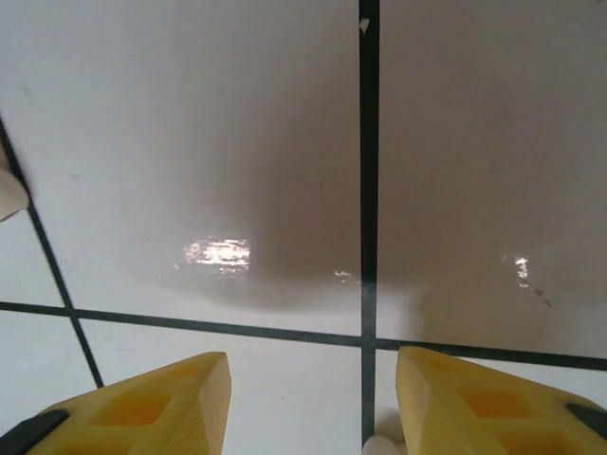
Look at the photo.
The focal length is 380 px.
The depth of the spot at pixel (571,383) is 3.7 inches.
From the look of it, the spot at pixel (356,60) is 3.0 inches from the camera.
A string stretched from the spot at pixel (543,306) to the spot at pixel (571,383) would measure 1.0 inches.
The camera's distance to the spot at pixel (125,336) comes out to 5.0 inches.
Looking through the camera, the spot at pixel (229,320) is about 4.4 inches away.
From where the picture was taken, the spot at pixel (422,180) is about 3.2 inches away.
